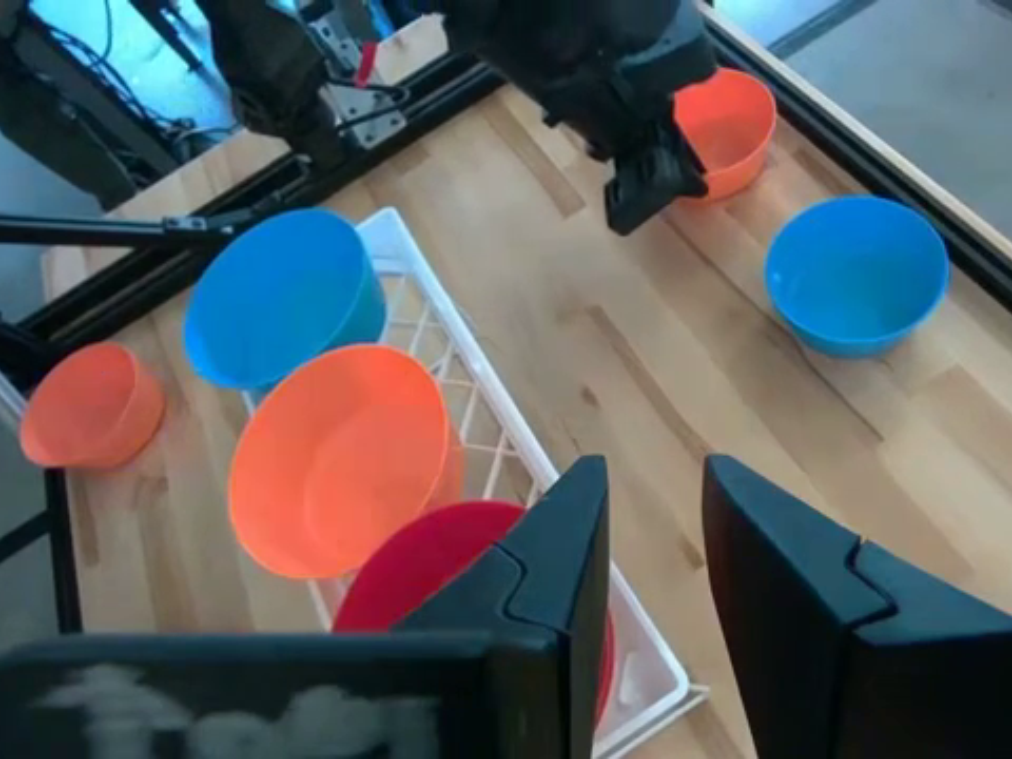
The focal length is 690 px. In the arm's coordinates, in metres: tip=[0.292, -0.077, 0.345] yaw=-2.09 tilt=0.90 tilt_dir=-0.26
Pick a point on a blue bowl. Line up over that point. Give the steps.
Blue bowl: at (857, 260)
Going straight down, the gripper lands at: (799, 681)
Error right in the picture ≈ 0.076 m
Error up in the picture ≈ 0.282 m
Picture right, in the arm's axes = (cos(yaw), sin(yaw)) = (cos(-2.09), sin(-2.09)) = (-0.496, -0.868)
Picture up, in the arm's axes = (-sin(yaw), cos(yaw)) = (0.868, -0.496)
Move = error right × picture right + error up × picture up = 0.076 × (-0.496, -0.868) + 0.282 × (0.868, -0.496) = (0.207, -0.206) m
Target = tip + move = (0.292, -0.077) + (0.207, -0.206) = (0.499, -0.283) m
Length of the move = √(0.207² + (-0.206)²) = 0.292 m
Lined up already (within 0.02 m)? 0.292 ≥ 0.02, so no
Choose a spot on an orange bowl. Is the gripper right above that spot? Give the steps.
Orange bowl: at (346, 460)
Going straight down, the gripper lands at: (799, 681)
Error right in the picture ≈ -0.215 m
Error up in the picture ≈ 0.100 m
Picture right, in the arm's axes = (cos(yaw), sin(yaw)) = (cos(-2.09), sin(-2.09)) = (-0.496, -0.868)
Picture up, in the arm's axes = (-sin(yaw), cos(yaw)) = (0.868, -0.496)
Move = error right × picture right + error up × picture up = -0.215 × (-0.496, -0.868) + 0.100 × (0.868, -0.496) = (0.193, 0.137) m
Target = tip + move = (0.292, -0.077) + (0.193, 0.137) = (0.485, 0.060) m
Length of the move = √(0.193² + 0.137²) = 0.237 m
Lined up (within 0.02 m)? 0.237 ≥ 0.02, so no
